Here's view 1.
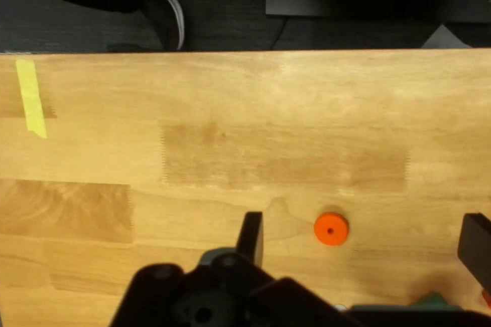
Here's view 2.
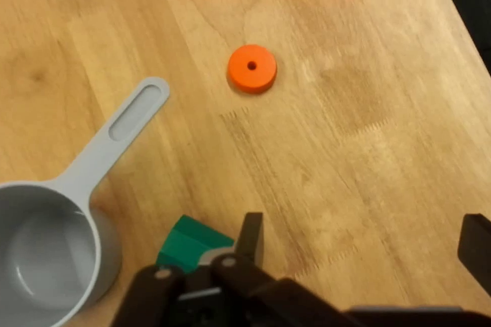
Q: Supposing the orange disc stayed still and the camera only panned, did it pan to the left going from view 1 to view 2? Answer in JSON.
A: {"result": "no"}
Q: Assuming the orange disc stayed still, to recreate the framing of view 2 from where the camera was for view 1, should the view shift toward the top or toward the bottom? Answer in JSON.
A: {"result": "toward the bottom"}
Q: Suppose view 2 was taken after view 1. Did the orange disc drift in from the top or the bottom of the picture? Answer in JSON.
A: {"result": "the bottom"}
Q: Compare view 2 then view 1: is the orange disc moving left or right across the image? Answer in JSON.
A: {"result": "right"}
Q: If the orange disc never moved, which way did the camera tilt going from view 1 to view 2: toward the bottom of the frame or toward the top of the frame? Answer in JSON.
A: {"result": "toward the bottom of the frame"}
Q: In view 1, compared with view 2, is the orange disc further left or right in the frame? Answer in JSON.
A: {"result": "right"}
